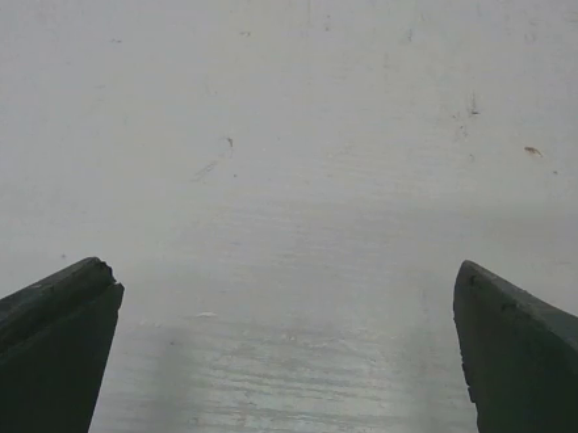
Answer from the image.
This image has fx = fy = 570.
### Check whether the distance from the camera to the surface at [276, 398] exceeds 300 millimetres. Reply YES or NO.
NO

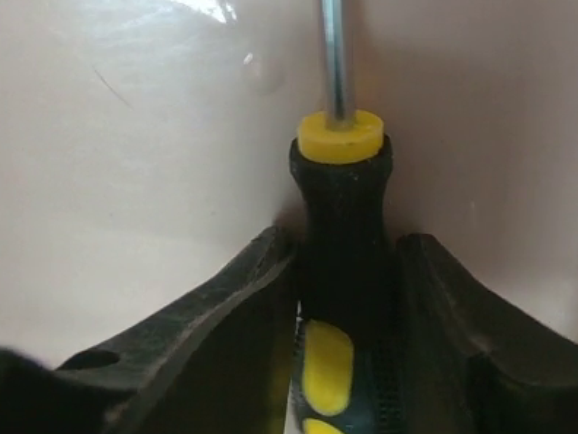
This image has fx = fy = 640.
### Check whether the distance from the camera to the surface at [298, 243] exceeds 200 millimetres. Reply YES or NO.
NO

